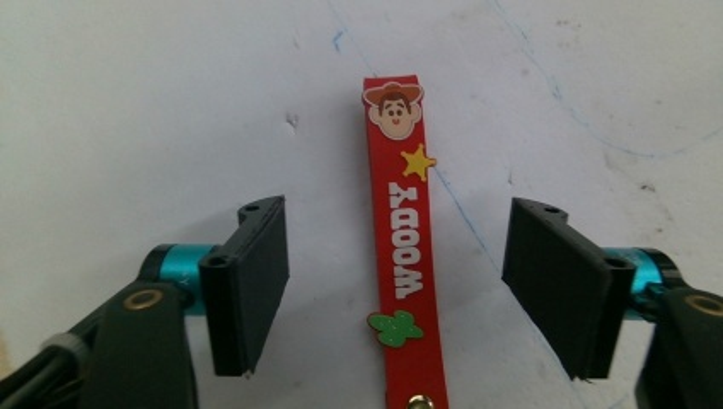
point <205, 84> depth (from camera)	12.2 centimeters
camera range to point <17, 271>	10.6 centimeters
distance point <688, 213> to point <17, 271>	20.9 centimeters
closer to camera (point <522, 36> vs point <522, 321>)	point <522, 321>
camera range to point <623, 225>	11.9 centimeters
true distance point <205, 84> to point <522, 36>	11.3 centimeters
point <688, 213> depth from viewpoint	12.1 centimeters
